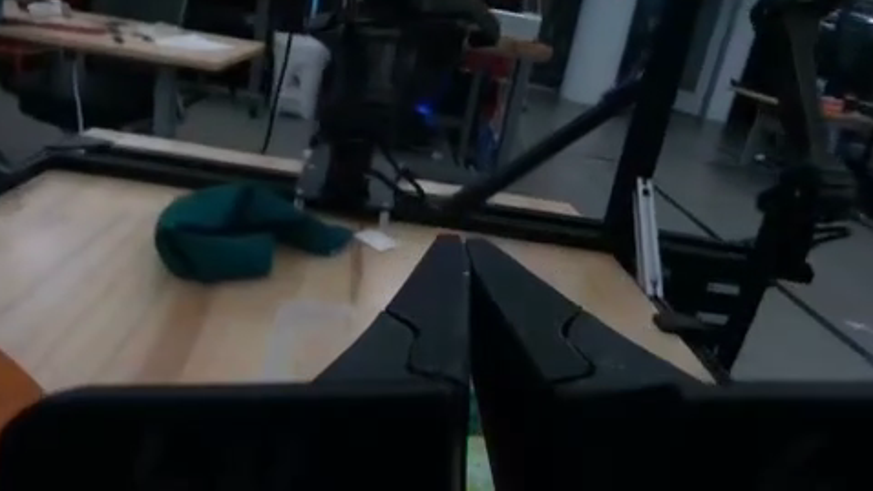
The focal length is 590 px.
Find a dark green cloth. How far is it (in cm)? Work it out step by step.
Location: (221, 227)
Endpoints: (155, 239), (326, 223)
Size in pixels = sqrt((326 - 155)^2 + (239 - 223)^2) = 172 px
Actual size: about 17.7 cm
Distance from the camera = focal length * actual size / size in pixels = 590 * 17.7 / 172 = 60.7 cm
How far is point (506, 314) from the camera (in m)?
0.075
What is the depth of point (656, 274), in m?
0.694
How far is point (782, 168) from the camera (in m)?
0.755
